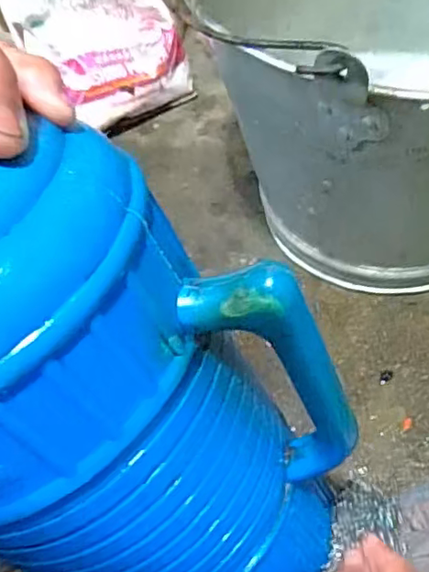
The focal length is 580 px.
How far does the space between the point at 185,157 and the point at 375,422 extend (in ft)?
1.133

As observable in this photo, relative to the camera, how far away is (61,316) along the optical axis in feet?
0.509

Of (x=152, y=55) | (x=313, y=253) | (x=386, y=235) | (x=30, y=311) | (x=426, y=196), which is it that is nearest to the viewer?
(x=30, y=311)

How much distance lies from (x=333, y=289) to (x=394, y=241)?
99 millimetres

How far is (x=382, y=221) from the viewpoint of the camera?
0.400 metres

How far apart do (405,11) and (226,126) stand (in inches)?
8.58

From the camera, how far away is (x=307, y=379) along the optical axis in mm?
216

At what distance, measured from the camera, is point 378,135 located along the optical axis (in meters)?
0.325

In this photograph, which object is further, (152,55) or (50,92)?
(152,55)

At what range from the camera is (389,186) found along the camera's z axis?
0.365 meters

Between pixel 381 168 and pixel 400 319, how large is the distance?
6.75 inches

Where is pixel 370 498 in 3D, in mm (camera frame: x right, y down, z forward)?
(92, 124, 332)

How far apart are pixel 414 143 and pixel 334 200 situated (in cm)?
9.0

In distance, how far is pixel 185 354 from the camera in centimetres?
19.7

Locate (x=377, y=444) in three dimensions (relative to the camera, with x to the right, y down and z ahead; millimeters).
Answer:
(124, 119, 426)

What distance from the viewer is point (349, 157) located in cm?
35.6

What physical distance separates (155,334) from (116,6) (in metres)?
0.516

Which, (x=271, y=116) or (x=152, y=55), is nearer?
(x=271, y=116)

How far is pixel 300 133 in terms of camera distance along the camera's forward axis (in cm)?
36.3

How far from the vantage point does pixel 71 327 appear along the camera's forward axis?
158mm

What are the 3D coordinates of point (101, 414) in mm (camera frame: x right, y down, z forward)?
(-31, 37, 174)

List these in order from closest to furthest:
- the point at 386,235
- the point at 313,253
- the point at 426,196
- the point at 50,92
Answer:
the point at 50,92 → the point at 426,196 → the point at 386,235 → the point at 313,253
